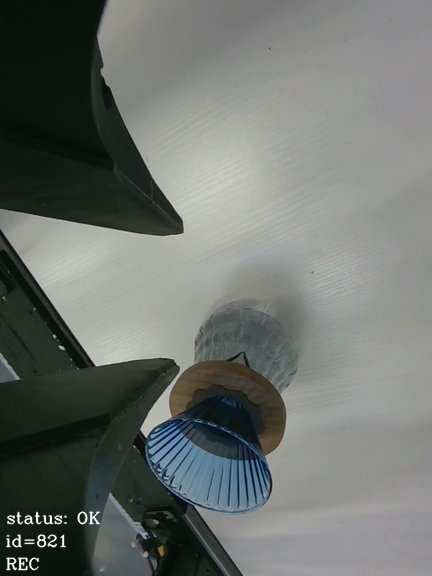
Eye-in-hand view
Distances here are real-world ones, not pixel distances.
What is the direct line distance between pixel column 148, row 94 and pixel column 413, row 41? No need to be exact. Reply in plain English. The distance from pixel column 148, row 94 to pixel column 413, row 41 is 20 centimetres.
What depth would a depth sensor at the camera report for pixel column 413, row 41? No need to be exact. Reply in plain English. Measured from the camera, pixel column 413, row 41 is 23 centimetres away.
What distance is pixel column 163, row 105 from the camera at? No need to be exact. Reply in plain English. The range from the camera to pixel column 163, row 105 is 30 centimetres.
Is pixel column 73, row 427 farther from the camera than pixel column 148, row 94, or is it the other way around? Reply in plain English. In this photo, of pixel column 73, row 427 and pixel column 148, row 94, the more distant one is pixel column 148, row 94.
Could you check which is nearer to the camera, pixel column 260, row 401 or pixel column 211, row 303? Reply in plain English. Between pixel column 260, row 401 and pixel column 211, row 303, the one that comes first in depth is pixel column 260, row 401.
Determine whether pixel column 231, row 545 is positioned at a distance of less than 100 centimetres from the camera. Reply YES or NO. YES
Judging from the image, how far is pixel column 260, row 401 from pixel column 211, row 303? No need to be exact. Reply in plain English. Going straight from pixel column 260, row 401 to pixel column 211, row 303 covers 13 centimetres.
